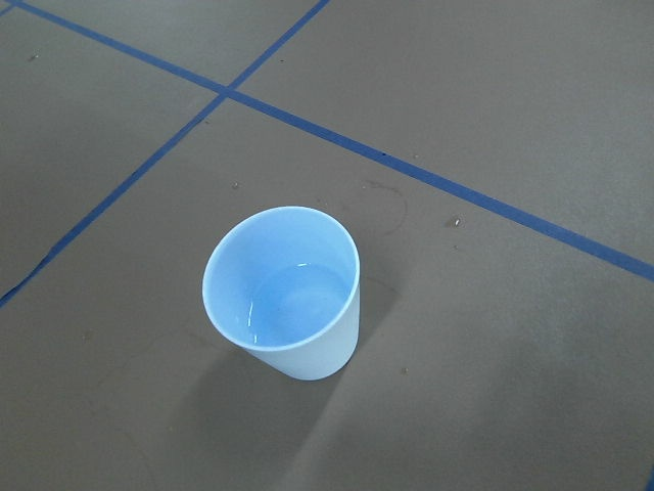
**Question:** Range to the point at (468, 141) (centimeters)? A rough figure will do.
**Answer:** 35cm

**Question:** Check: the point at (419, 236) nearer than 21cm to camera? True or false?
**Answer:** false

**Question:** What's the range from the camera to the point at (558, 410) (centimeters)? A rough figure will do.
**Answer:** 25cm

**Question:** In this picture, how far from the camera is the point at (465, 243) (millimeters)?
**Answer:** 308mm

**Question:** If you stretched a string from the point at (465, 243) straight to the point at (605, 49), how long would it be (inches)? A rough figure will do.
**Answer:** 9in

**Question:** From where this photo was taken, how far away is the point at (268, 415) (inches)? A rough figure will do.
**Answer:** 11in

